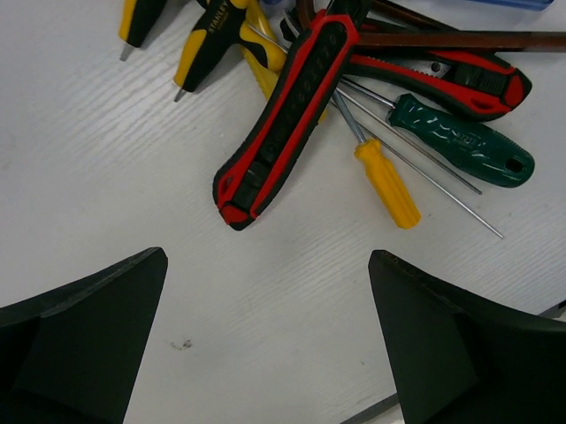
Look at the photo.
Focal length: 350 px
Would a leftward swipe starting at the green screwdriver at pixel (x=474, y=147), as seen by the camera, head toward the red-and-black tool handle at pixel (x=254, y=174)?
Yes.
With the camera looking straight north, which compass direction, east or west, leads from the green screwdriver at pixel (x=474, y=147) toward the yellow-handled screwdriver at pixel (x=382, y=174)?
West.
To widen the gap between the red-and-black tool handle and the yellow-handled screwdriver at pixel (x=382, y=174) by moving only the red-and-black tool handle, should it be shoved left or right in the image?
Left.
